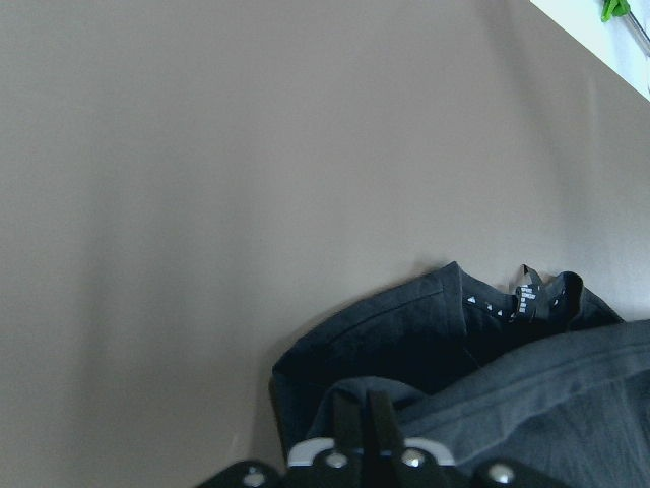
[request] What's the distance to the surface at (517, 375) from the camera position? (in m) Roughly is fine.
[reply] 0.22 m, roughly.
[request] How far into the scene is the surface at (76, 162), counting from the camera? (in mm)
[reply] Looks like 206 mm.
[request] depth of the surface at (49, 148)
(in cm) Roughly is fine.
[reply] It's about 20 cm away.
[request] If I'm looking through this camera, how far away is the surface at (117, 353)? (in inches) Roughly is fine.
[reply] The camera is 8 in from the surface at (117, 353).
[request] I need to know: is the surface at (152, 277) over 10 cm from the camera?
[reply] Yes.
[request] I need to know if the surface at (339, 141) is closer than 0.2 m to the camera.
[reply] No.
